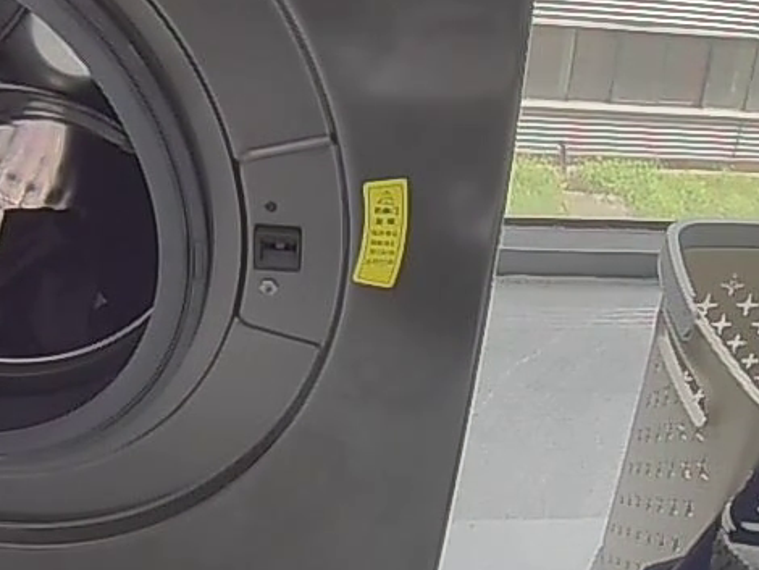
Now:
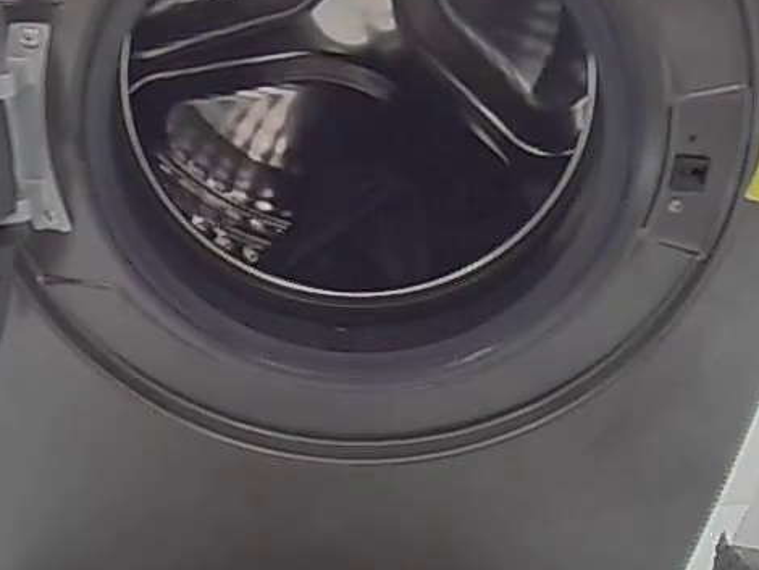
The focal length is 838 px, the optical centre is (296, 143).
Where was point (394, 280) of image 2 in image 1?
[40, 346]
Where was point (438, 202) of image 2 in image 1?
[95, 259]
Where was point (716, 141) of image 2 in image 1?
[304, 208]
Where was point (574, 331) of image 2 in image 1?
[183, 423]
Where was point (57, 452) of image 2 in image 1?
out of view
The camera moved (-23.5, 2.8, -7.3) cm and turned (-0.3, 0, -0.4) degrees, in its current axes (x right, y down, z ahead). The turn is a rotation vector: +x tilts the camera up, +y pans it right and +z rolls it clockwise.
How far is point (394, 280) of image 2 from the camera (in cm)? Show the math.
In image 1: (40, 346)
Lens distortion: too large to triangulate
Depth ≈ 60.4 cm
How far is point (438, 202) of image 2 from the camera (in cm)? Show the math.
In image 1: (95, 259)
Lens distortion: small
Without the rotation = (95, 259) rotated by (0.3, 0, 0.4) degrees = (94, 253)
Disparity in x = 94 - 438 = -344 px
Pixels from centre = 94 - 296 = -202 px
Depth = (focal length * move right - pixels from centre * move ahead) / disparity = (838 * (-23.5) - (-202) * (-7.3)) / (-344) = (-19693 - 1474.6) / (-344) = -21167.6 / (-344) = 61.5 cm
